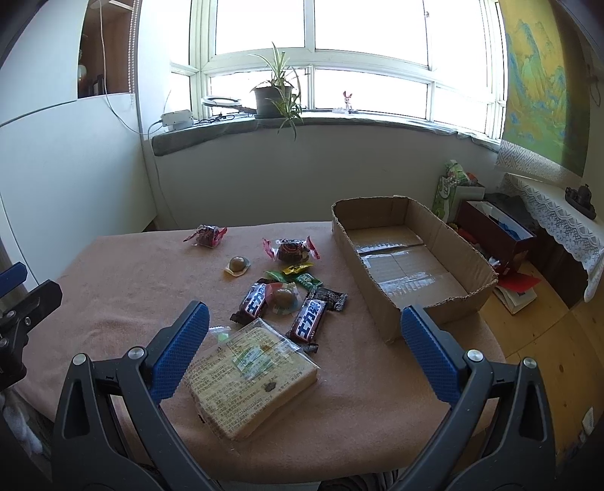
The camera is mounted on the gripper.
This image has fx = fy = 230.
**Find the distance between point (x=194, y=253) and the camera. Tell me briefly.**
About 39.0 centimetres from the camera.

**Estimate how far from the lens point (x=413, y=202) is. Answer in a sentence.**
It's about 41.0 centimetres away.

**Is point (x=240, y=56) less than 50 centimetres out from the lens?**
no

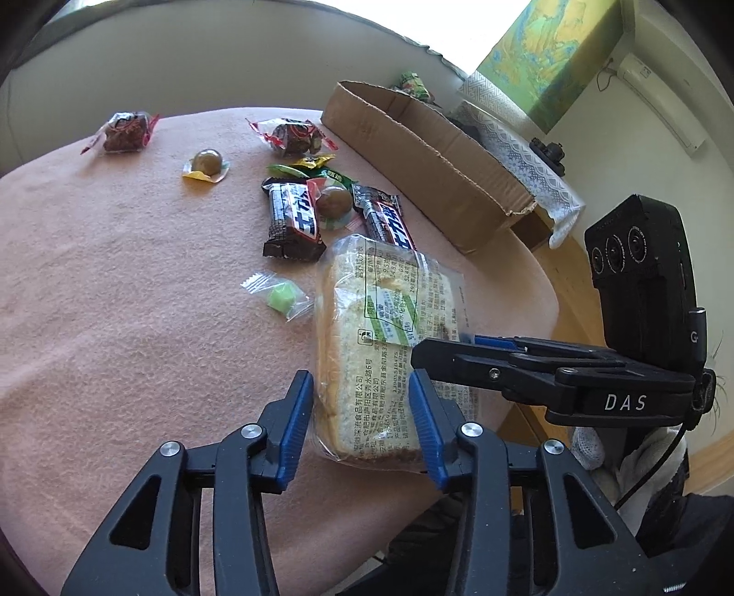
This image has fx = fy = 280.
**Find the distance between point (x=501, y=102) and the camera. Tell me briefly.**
About 104.0 centimetres from the camera.

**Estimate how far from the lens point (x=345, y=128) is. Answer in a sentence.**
It's about 27.8 centimetres away.

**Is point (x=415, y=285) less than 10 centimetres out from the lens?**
no

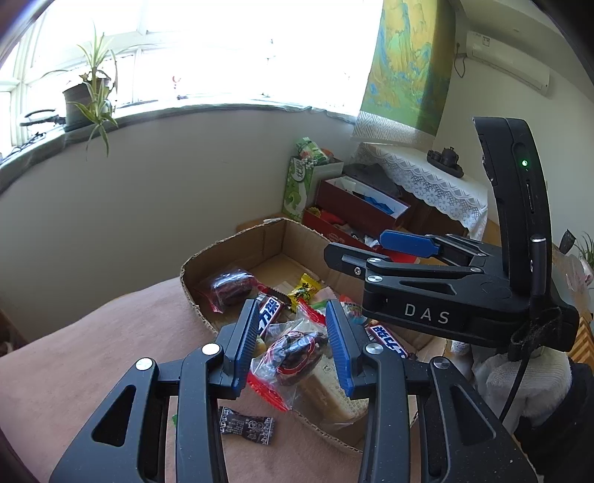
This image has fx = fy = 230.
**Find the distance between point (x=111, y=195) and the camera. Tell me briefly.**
About 43.6 centimetres from the camera.

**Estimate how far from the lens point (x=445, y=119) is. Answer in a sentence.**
It's about 150.8 centimetres away.

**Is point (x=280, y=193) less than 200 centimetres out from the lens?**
yes

